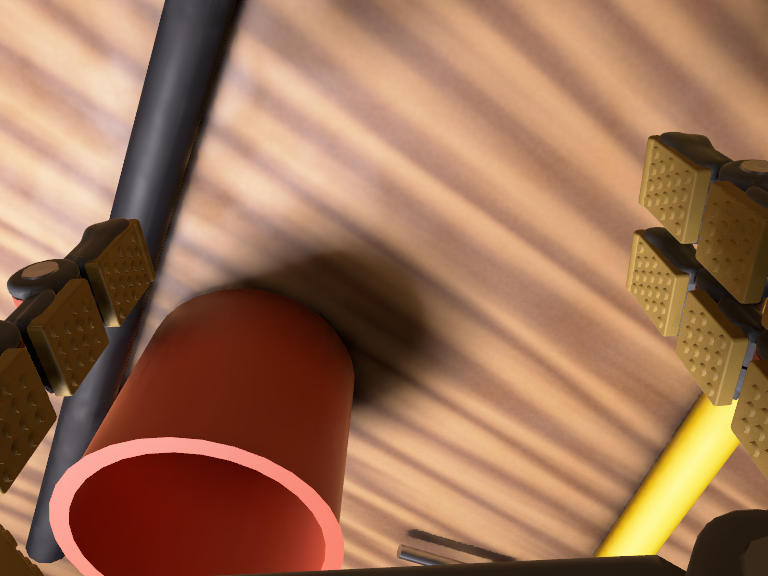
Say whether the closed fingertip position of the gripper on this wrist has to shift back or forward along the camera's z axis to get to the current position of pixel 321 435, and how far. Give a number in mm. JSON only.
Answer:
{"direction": "forward", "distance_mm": 74}

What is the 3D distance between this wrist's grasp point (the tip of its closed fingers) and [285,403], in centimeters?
9.9

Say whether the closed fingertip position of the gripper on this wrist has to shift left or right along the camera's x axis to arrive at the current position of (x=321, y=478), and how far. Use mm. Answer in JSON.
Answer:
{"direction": "left", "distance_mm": 24}

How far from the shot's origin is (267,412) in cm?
22.7

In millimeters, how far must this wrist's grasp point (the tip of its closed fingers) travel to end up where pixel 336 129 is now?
96

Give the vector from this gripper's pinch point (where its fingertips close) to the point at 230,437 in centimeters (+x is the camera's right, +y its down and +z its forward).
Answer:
(-5.4, 6.7, 4.3)

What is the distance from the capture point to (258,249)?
27.9 cm

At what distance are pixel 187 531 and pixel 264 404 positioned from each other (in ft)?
0.326

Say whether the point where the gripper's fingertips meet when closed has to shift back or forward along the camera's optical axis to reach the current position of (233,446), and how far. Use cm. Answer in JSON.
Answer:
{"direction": "forward", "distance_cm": 4.0}

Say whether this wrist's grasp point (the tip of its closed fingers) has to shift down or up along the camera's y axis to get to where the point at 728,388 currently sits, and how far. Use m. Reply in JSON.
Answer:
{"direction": "down", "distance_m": 0.037}

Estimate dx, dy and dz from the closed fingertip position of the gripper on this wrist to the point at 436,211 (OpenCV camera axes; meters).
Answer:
(0.021, -0.017, 0.098)

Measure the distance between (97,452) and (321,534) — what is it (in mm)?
99

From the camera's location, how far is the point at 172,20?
20.9 centimetres

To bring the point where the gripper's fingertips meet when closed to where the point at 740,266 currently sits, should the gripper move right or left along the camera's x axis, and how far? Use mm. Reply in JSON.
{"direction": "right", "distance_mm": 66}

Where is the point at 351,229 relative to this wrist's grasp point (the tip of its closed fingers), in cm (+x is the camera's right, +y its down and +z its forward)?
(-1.6, -1.0, 10.4)

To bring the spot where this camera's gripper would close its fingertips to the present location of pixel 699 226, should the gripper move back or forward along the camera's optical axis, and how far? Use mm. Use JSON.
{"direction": "back", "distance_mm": 29}

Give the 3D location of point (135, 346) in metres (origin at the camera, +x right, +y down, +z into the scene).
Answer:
(-0.125, 0.029, 0.311)

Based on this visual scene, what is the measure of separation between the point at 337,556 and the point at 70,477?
0.100 meters

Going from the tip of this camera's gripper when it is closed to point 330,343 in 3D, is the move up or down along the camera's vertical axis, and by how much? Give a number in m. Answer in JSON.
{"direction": "down", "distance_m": 0.041}

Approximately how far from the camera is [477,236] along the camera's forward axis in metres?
0.272
